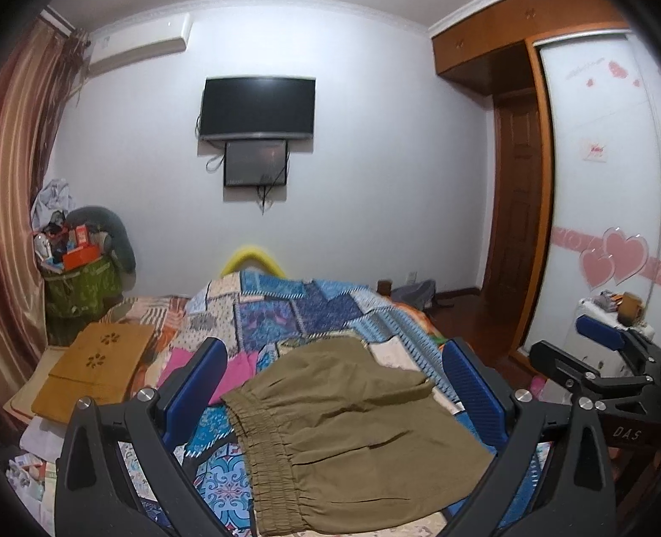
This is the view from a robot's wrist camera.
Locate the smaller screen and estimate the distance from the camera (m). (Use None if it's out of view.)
x=255, y=163, 1.46 m
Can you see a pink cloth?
Yes.
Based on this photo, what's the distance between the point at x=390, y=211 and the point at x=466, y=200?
Approximately 0.82 m.
